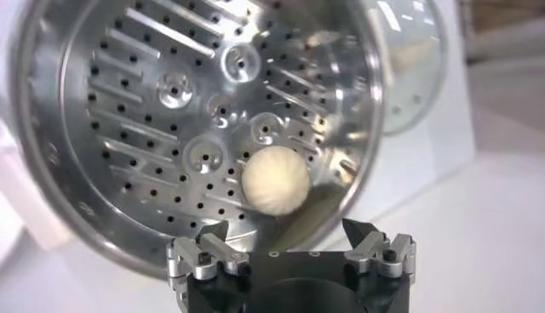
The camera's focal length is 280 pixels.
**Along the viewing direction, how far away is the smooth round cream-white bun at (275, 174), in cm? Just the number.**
27.7

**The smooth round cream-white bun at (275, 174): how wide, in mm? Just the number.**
69

